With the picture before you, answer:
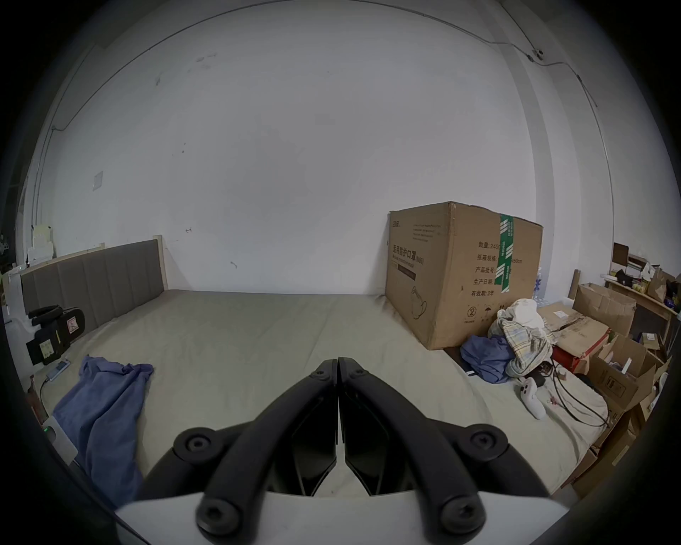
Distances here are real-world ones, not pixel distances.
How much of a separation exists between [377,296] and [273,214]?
768 millimetres

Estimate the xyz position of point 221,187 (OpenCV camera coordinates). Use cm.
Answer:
(-72.0, -51.3, 100.6)

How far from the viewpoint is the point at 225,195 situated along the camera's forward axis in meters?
1.020

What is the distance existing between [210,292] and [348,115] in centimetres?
136.8

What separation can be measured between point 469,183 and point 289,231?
121.3 centimetres

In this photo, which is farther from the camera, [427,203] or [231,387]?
[427,203]

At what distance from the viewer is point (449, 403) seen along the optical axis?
381 mm

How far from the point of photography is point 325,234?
112.5cm

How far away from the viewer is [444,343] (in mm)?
628

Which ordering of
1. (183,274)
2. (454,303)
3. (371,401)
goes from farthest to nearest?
1. (183,274)
2. (454,303)
3. (371,401)

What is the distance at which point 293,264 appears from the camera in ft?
3.774

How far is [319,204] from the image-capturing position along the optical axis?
1083 mm

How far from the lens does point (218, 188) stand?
1005 millimetres

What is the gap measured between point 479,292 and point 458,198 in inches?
32.51

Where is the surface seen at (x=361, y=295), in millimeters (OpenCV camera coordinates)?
(124, 133, 1172)

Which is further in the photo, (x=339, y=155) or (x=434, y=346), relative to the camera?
(x=339, y=155)

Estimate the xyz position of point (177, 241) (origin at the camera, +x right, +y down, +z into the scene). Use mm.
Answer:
(-1093, -209, 1048)

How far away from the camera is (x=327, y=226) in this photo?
3.662 ft

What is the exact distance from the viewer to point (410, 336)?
0.728 meters

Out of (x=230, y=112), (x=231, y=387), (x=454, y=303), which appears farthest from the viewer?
(x=230, y=112)

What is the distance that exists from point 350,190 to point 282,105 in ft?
2.317

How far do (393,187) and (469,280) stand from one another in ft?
2.432

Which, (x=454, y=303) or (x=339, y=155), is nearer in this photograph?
(x=454, y=303)
